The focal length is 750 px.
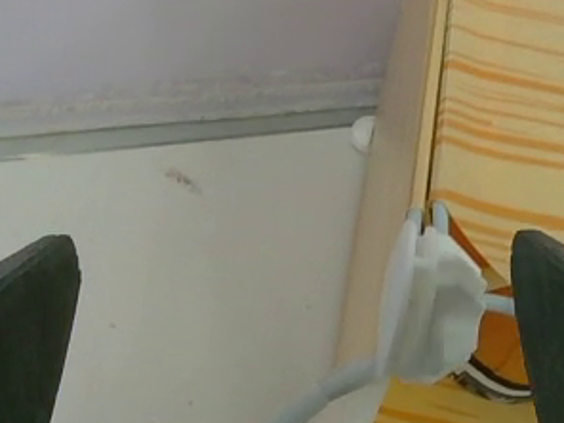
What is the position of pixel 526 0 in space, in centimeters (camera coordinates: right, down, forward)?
(7.7, -6.6, 22.7)

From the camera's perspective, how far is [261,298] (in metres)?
0.517

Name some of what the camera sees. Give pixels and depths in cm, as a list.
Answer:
- white knob (431,298): 15.7 cm

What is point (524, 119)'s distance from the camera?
0.201m

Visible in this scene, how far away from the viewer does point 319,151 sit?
23.26 inches

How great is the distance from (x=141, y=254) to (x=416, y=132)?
35.5 centimetres

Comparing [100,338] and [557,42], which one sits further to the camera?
[100,338]

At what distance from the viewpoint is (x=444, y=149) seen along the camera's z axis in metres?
0.193

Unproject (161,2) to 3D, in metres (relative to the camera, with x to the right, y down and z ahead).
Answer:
(-0.086, -0.149, 0.522)

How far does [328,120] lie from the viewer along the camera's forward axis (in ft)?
1.997

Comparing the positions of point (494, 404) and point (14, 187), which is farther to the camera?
point (14, 187)

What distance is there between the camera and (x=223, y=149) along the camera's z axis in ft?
1.921

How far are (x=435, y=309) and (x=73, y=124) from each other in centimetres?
47.5

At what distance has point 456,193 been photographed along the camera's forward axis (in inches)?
7.31

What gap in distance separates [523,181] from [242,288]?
1.140 feet

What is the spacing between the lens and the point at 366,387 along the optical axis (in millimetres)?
194

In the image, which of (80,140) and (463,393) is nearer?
(463,393)

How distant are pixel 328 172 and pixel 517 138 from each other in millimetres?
385
